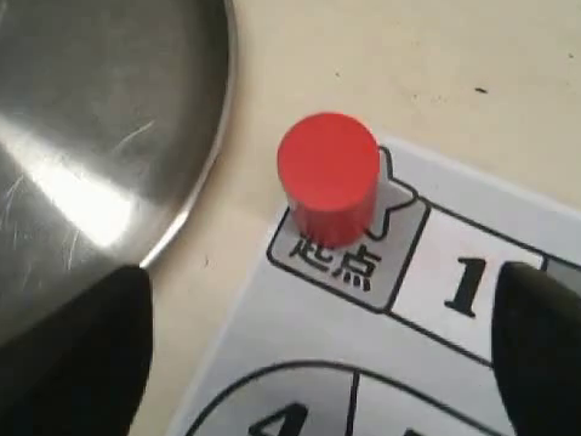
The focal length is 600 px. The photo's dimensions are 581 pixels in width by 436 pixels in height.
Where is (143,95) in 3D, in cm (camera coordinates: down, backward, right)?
(-5.4, -26.1, -6.4)

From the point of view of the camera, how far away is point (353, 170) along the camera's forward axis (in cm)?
18.8

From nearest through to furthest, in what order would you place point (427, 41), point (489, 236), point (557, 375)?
point (557, 375), point (489, 236), point (427, 41)

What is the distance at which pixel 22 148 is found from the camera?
261 mm

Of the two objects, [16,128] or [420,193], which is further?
[16,128]

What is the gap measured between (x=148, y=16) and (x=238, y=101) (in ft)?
0.199

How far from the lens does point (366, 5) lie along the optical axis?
0.266 m

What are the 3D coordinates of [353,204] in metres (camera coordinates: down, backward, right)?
(-0.004, -0.186, 0.020)

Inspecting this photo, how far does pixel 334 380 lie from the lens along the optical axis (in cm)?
22.5

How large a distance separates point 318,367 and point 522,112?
13.2 cm

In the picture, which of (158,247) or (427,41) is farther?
(427,41)

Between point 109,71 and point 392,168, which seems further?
point 109,71

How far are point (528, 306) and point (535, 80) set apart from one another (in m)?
0.175

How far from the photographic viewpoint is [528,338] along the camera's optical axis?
102 mm

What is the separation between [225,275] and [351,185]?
76mm

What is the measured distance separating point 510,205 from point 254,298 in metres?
0.107

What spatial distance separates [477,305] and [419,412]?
0.144 feet

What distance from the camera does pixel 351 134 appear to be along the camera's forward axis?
191mm

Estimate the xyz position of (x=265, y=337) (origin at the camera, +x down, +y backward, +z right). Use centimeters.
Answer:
(4.5, -23.1, -1.0)

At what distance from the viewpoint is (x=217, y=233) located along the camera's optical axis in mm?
244

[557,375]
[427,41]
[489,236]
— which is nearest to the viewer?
[557,375]

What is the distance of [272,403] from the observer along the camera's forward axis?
0.225 metres

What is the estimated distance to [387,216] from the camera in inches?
9.39
